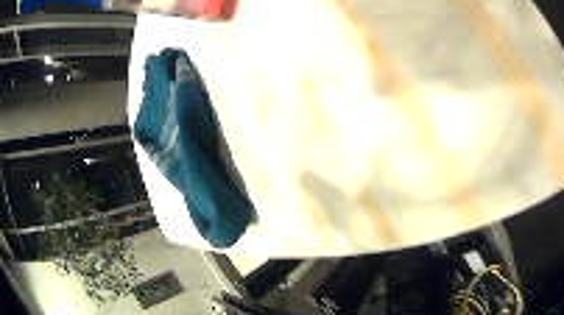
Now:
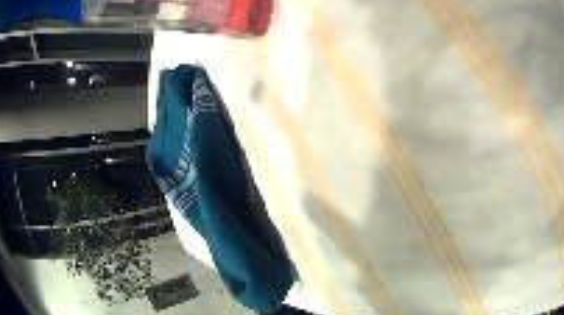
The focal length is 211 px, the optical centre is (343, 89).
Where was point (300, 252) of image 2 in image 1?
[259, 190]
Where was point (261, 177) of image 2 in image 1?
[228, 132]
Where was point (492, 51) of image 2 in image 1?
[360, 15]
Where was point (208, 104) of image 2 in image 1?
[188, 76]
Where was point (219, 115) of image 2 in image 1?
[196, 84]
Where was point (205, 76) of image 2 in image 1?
[185, 56]
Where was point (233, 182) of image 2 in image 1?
[205, 133]
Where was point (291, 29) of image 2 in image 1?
[249, 13]
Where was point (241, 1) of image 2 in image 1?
out of view
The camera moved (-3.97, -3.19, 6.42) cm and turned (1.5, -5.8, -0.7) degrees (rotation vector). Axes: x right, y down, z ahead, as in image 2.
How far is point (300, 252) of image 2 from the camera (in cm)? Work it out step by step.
Same point in image 1: (259, 190)
Lens distortion: too large to triangulate
Depth ≈ 16.3 cm
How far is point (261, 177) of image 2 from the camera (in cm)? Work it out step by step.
Same point in image 1: (228, 132)
Lens distortion: too large to triangulate
Depth ≈ 19.1 cm
